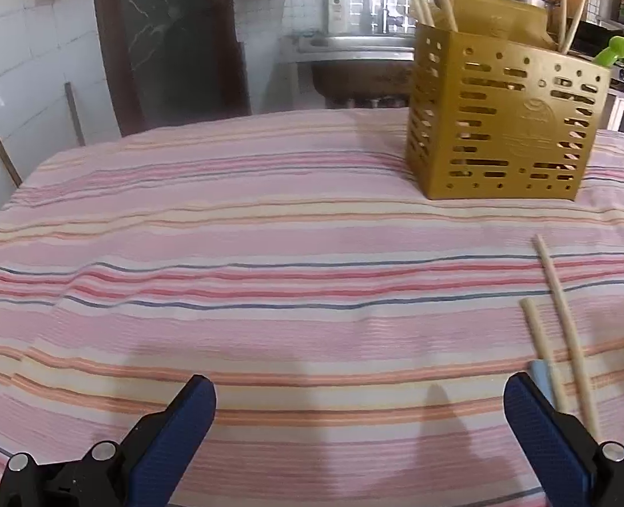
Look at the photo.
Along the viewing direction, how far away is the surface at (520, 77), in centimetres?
~19.2 centimetres

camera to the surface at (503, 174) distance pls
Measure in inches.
~9.7 inches

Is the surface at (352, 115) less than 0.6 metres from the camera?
Yes

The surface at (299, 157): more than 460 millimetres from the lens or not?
No

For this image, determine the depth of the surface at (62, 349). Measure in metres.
~0.167 metres

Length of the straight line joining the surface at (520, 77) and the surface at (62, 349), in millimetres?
~343 millimetres

